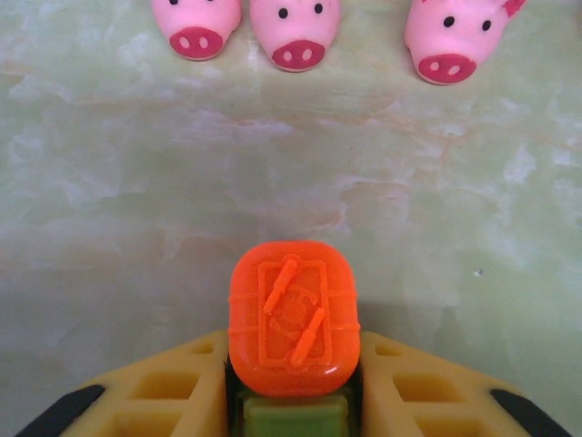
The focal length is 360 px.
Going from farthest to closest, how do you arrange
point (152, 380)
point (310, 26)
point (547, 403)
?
1. point (310, 26)
2. point (547, 403)
3. point (152, 380)

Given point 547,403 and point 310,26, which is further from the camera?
point 310,26

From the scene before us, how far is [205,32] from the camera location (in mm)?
119

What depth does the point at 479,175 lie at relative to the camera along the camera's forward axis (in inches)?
4.48

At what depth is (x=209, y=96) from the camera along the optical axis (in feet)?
0.414

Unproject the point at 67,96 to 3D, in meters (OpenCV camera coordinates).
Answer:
(-0.081, -0.044, 0.128)

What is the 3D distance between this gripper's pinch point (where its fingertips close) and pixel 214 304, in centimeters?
2.4

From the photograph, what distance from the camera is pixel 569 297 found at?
10.0 centimetres

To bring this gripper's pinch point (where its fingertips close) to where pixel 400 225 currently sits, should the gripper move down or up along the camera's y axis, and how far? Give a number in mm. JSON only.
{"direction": "up", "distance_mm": 28}

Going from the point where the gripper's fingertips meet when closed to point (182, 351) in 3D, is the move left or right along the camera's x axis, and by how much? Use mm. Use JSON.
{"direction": "left", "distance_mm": 25}

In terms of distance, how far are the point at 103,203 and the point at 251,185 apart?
0.156ft

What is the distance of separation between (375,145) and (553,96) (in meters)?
0.067

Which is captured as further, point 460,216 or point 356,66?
point 356,66

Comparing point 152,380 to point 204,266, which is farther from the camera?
point 204,266

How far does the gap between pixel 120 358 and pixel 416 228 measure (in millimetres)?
92

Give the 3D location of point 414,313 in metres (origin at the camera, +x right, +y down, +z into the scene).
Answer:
(0.034, 0.027, 0.099)

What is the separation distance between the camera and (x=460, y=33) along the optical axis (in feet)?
0.355

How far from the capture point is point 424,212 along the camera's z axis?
110 millimetres

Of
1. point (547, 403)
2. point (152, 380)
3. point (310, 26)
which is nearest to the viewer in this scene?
point (152, 380)

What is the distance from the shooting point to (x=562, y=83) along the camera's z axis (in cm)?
12.5

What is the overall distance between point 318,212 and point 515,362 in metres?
0.067

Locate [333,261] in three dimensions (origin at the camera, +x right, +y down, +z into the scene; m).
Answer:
(0.008, 0.008, 0.068)

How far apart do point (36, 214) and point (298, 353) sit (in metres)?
0.099

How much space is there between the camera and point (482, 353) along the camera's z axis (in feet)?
0.313

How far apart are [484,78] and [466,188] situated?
4.5cm

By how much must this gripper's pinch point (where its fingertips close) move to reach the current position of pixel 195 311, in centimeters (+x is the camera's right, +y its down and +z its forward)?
(-2.8, -0.3, 0.6)

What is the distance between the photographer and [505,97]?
0.406 ft
